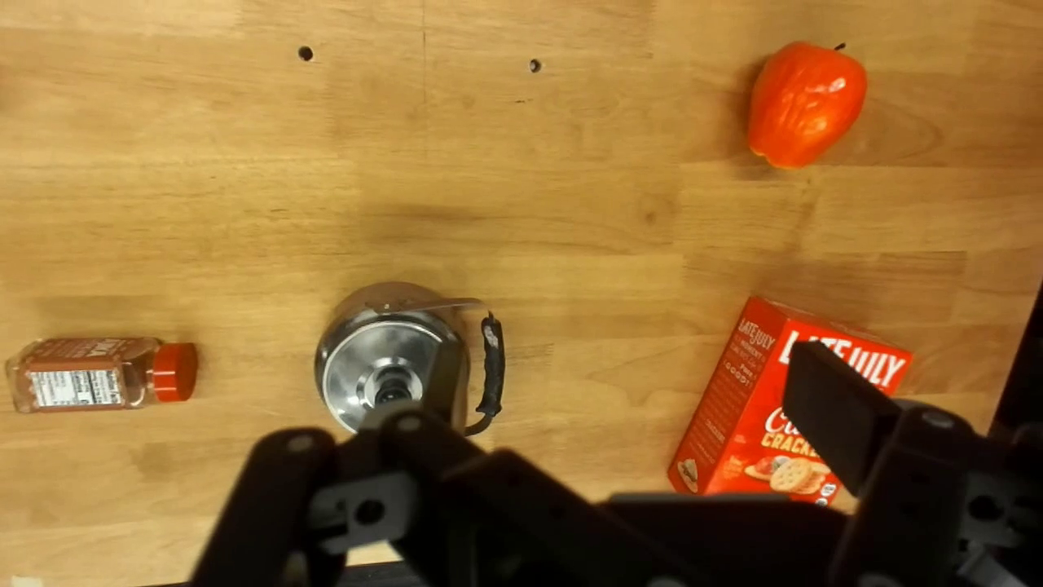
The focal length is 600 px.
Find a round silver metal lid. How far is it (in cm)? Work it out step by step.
Location: (375, 364)
Edges: (321, 392), (441, 332)
Size in the image = √((441 - 321)² + (392 - 332)²) = 134 px
Real size ≈ 9.1 cm
Depth = focal length × real size / size in the image = 600 × 9.1 / 134 = 40.7 cm
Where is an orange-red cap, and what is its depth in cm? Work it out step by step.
Location: (175, 361)
Edges: (175, 343), (175, 400)
Size in the image = 400 - 343 = 57 px
Real size ≈ 4.2 cm
Depth = focal length × real size / size in the image = 600 × 4.2 / 57 = 44.2 cm
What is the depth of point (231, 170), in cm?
42.1
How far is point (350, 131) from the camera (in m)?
0.424
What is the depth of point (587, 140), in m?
0.454
